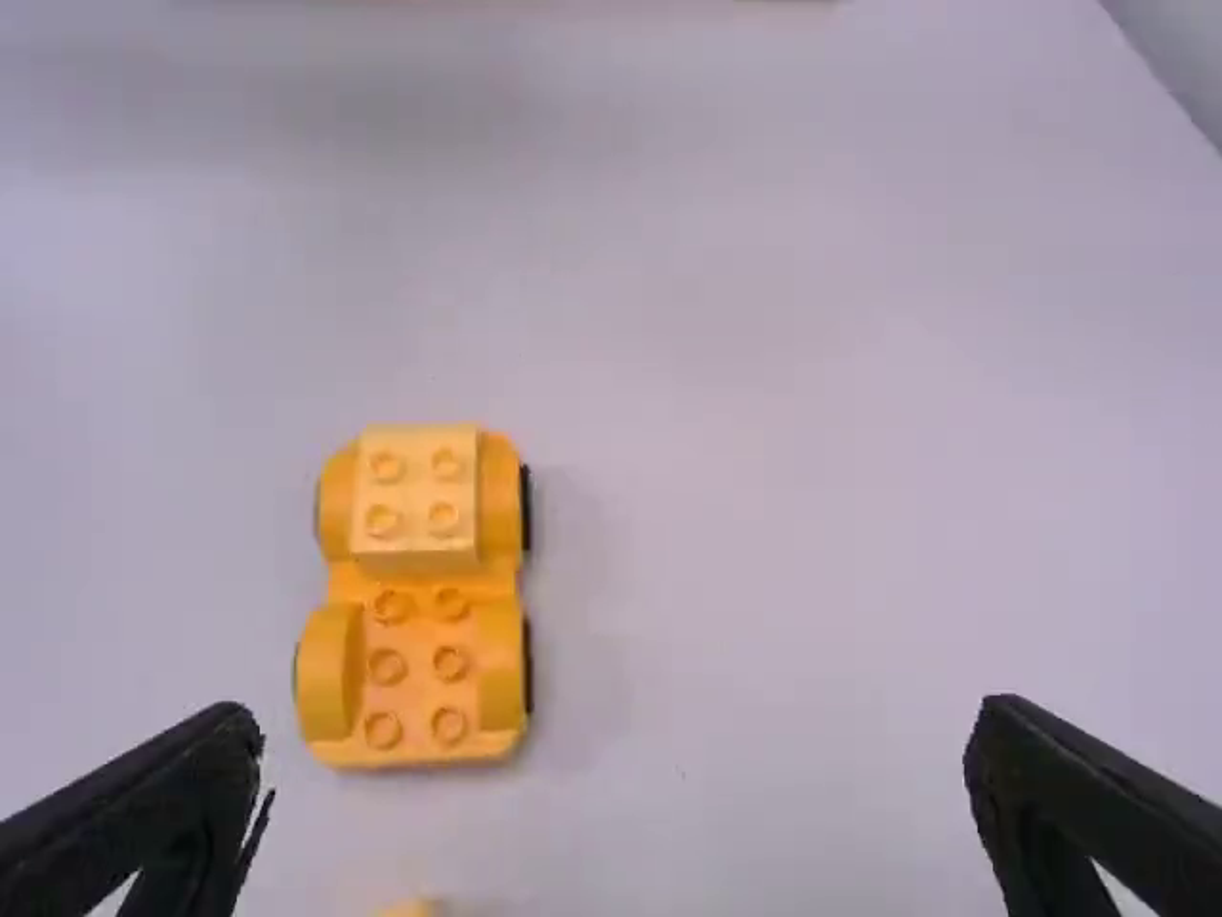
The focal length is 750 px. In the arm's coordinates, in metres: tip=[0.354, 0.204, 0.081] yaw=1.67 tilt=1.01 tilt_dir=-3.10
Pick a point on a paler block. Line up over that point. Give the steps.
Paler block: pixel (415, 522)
Spot straight below the gripper: (577, 837)
Offset right in the image ≈ -0.045 m
Offset up in the image ≈ 0.070 m
Image right, in the arm's axes = (cos(yaw), sin(yaw)) = (cos(1.67), sin(1.67)) = (-0.099, 0.995)
Image up, in the arm's axes = (-sin(yaw), cos(yaw)) = (-0.995, -0.099)
Move = offset right × image right + offset up × image up = -0.045 × (-0.099, 0.995) + 0.070 × (-0.995, -0.099) = (-0.065, -0.052) m
Goal = tip + move = (0.354, 0.204) + (-0.065, -0.052) = (0.289, 0.152) m
Length of the move = √((-0.065)² + (-0.052)²) = 0.083 m
Lined up before moving (within 0.02 m)? 0.083 ≥ 0.02, so no
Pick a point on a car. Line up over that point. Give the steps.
Car: pixel (422, 669)
Spot straight below the gripper: (577, 837)
Offset right in the image ≈ -0.042 m
Offset up in the image ≈ 0.037 m
Image right, in the arm's axes = (cos(yaw), sin(yaw)) = (cos(1.67), sin(1.67)) = (-0.099, 0.995)
Image up, in the arm's axes = (-sin(yaw), cos(yaw)) = (-0.995, -0.099)
Move = offset right × image right + offset up × image up = -0.042 × (-0.099, 0.995) + 0.037 × (-0.995, -0.099) = (-0.033, -0.045) m
Goal = tip + move = (0.354, 0.204) + (-0.033, -0.045) = (0.321, 0.159) m
Length of the move = √((-0.033)² + (-0.045)²) = 0.056 m
Lined up before moving (within 0.02 m)? 0.056 ≥ 0.02, so no
